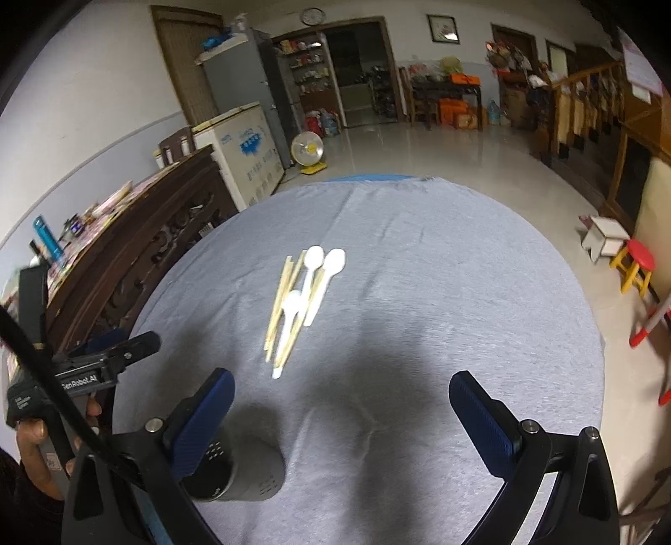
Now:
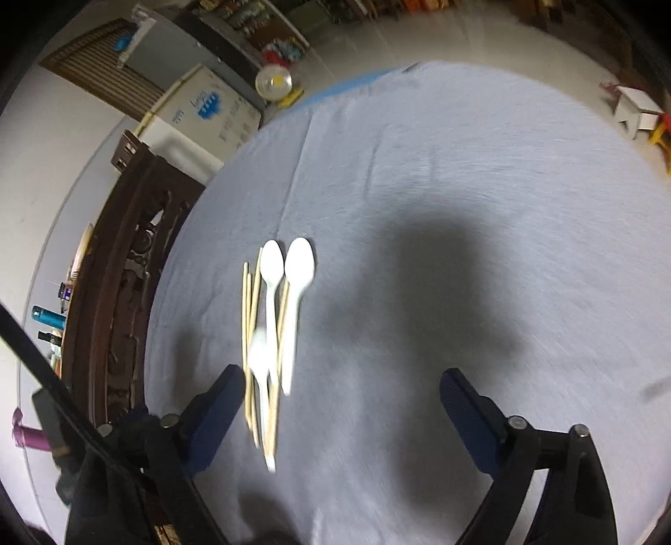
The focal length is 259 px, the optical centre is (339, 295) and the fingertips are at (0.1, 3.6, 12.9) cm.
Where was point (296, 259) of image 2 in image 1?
[333, 258]
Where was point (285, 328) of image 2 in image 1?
[317, 291]
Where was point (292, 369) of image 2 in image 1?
[315, 313]
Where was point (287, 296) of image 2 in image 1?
[321, 276]
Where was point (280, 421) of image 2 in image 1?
[296, 343]
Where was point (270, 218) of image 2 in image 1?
[313, 236]
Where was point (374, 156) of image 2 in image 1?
[390, 222]
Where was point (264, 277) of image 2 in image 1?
[305, 264]
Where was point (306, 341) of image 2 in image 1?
[328, 301]
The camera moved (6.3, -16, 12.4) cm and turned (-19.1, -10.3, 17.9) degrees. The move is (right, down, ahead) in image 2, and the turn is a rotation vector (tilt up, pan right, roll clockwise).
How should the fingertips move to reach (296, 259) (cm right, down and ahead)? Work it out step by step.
Match in image 1: (333, 258)
Lens distortion: small
Without the rotation = (333, 258) rotated by (19.1, 10.3, -17.9) degrees = (354, 159)
Disparity in y = 159 - 259 = -100 px
Pixels from centre = 159 - 295 = -136 px
Depth = (focal length * move down - pixels from centre * move ahead) / disparity = (259 * (-16) - (-136) * 12.4) / (-100) = (-4144 - (-1686.4)) / (-100) = -2457.6 / (-100) = 24.6 cm
Right of the camera ~ -4.2 cm
Down from the camera ~ -3.5 cm
From the fingertips = (right, down, depth) - fingertips = (-4.2, -3.5, 24.6) - (0.1, 3.6, 12.9) = (-4.3, -7.1, 11.7) cm
If I closed now, would that point be between the fingertips? no
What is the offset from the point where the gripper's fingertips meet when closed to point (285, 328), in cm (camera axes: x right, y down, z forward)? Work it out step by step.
Match in image 1: (317, 291)
Lens distortion: small
Without the rotation = (317, 291) rotated by (19.1, 10.3, -17.9) degrees = (349, 202)
Disparity in y = 202 - 328 = -126 px
Pixels from centre = 202 - 295 = -93 px
Depth = (focal length * move down - pixels from centre * move ahead) / disparity = (259 * (-16) - (-93) * 12.4) / (-126) = (-4144 - (-1153.2)) / (-126) = -2990.8 / (-126) = 23.7 cm
Right of the camera ~ -5.1 cm
Down from the camera ~ 3.1 cm
From the fingertips = (right, down, depth) - fingertips = (-5.1, 3.1, 23.7) - (0.1, 3.6, 12.9) = (-5.2, -0.5, 10.8) cm
If I closed now, would that point be between the fingertips? no
